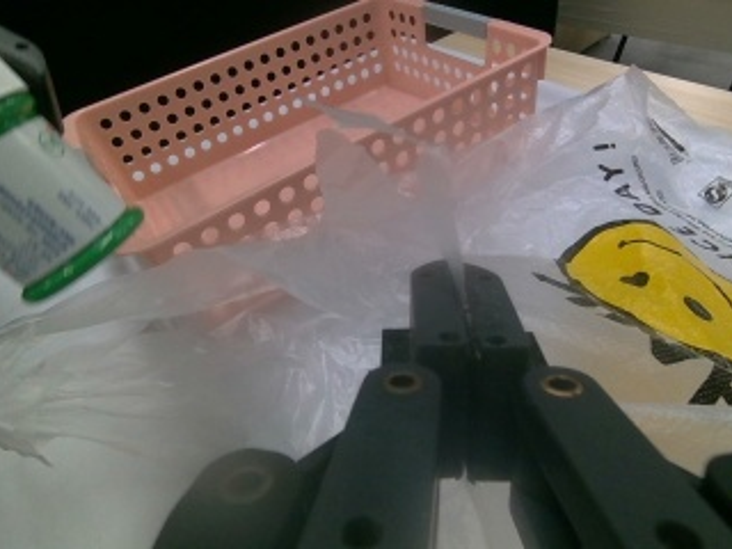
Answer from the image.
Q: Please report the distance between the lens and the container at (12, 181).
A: Its depth is about 12.6 cm.
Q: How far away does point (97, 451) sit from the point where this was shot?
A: Approximately 26.8 cm.
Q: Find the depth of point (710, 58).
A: Somewhere near 162.6 cm.
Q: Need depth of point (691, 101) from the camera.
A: Estimated at 39.8 cm.
